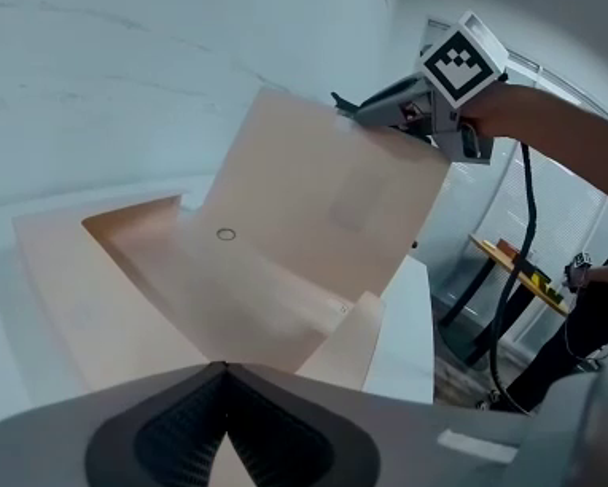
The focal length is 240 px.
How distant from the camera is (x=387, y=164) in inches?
12.92

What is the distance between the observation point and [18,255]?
0.146m

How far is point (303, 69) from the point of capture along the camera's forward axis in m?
0.822

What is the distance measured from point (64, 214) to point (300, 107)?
0.348 metres

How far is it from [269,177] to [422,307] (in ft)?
1.072

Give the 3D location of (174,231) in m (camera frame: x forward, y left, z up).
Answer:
(0.310, 0.184, 0.018)

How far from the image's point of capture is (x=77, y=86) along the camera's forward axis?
226 mm

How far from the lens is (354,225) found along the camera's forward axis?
33.9cm

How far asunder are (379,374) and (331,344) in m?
0.100

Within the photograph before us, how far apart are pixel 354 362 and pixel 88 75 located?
0.524 metres

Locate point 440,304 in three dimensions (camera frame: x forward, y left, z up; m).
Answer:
(2.050, -1.192, -0.508)

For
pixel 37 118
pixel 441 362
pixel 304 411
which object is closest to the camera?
pixel 304 411

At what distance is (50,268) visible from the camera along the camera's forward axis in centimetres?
11.7

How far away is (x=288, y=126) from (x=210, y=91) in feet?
1.019

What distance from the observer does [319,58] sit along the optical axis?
893mm

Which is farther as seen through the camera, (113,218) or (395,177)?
(395,177)

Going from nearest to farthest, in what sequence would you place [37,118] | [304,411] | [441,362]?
[304,411] → [37,118] → [441,362]

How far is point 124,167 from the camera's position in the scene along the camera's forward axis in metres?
0.376

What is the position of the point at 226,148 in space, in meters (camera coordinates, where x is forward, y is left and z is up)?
(0.648, 0.212, 0.280)

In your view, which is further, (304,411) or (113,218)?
(113,218)

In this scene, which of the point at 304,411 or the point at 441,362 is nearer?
the point at 304,411

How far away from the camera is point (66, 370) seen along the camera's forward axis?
0.108 meters

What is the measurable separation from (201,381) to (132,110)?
48.6cm
